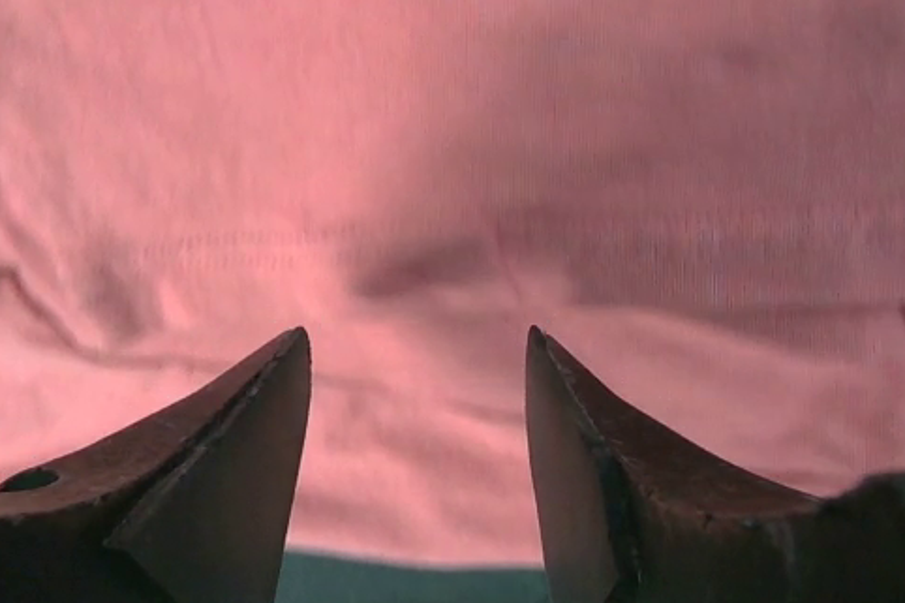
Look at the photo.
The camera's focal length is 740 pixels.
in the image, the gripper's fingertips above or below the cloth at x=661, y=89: below
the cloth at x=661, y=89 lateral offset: right by 1.8 inches
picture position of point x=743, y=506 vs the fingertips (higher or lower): lower
